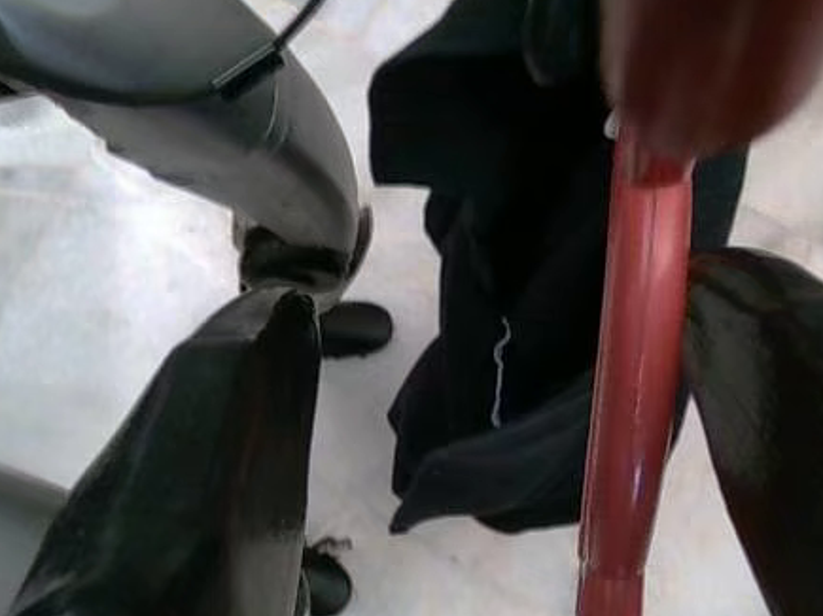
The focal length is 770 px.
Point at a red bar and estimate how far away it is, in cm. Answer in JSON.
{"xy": [647, 212], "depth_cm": 8.8}
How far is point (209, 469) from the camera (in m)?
0.06
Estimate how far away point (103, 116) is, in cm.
31.8
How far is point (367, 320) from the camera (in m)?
0.88
